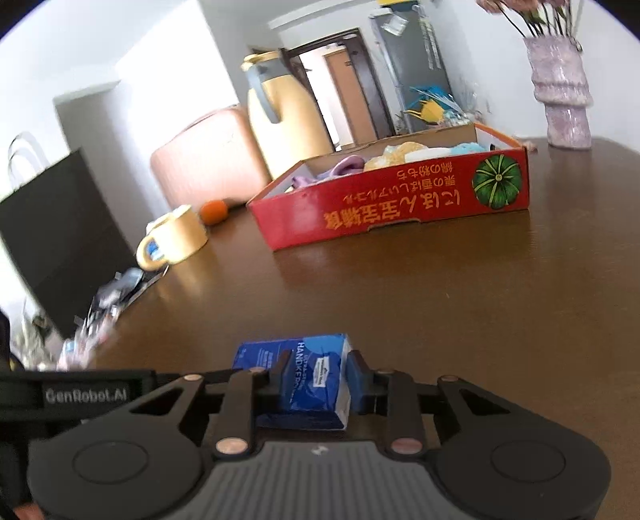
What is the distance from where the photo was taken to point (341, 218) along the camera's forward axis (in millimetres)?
332

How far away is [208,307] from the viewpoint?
324mm

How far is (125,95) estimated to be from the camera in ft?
8.084

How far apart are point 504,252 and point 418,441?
22.3 centimetres

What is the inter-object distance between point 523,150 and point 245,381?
0.313 m

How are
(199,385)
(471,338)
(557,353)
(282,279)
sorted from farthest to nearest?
(282,279) > (471,338) > (557,353) > (199,385)

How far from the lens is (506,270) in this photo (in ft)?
0.679

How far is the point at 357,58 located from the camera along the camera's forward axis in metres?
3.578

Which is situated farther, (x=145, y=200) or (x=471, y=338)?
(x=145, y=200)

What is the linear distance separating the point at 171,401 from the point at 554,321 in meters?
0.213

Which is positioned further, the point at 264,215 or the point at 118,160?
the point at 118,160

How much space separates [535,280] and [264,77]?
0.554 m

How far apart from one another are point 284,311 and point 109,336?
12.27 inches

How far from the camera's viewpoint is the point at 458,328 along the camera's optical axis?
7.10 inches

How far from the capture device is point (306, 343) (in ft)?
0.501

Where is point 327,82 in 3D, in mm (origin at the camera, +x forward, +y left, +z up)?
(4103, -103, 3403)

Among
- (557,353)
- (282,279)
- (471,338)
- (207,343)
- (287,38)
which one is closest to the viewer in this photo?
(557,353)

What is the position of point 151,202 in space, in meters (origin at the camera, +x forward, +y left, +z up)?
(3.351, 2.216, 1.116)

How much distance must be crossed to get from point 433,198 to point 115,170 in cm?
435.9

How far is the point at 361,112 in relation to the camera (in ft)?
14.051

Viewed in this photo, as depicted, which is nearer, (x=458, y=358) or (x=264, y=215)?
(x=458, y=358)

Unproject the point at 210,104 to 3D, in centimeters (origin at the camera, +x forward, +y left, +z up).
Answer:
(245.5, 111.9, 185.3)

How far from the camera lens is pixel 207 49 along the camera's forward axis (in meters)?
2.076
